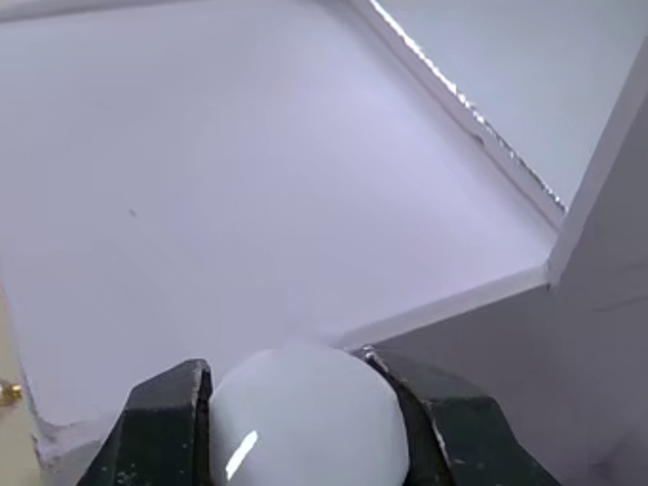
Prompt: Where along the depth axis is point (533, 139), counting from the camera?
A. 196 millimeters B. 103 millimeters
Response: A.

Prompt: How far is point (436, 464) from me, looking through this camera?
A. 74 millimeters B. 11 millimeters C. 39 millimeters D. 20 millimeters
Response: A.

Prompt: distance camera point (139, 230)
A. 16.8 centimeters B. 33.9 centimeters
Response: A.

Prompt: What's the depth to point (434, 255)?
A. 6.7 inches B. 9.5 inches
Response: A.

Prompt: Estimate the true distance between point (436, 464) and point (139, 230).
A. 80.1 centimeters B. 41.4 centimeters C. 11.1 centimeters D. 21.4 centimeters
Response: C.

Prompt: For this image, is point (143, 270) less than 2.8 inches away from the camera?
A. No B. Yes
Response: A.

